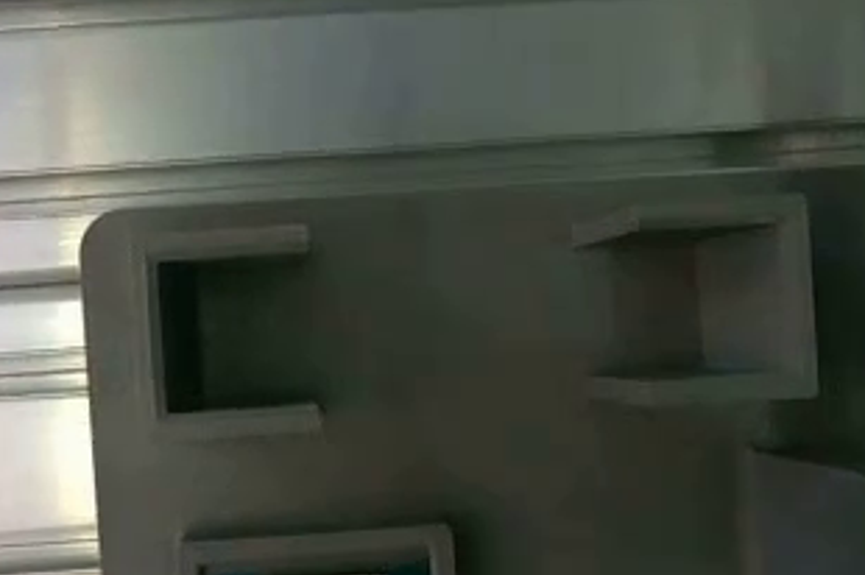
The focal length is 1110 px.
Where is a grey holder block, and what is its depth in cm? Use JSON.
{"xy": [712, 283], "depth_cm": 23.2}
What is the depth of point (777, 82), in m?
0.248
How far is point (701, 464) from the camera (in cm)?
24.3
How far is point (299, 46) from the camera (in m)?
0.244
